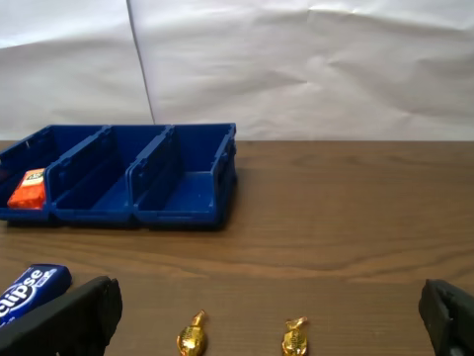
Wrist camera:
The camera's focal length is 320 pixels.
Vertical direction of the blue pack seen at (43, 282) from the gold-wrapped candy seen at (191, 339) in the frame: up
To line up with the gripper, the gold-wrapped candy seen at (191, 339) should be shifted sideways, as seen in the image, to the right.
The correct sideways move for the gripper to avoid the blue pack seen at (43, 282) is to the right.
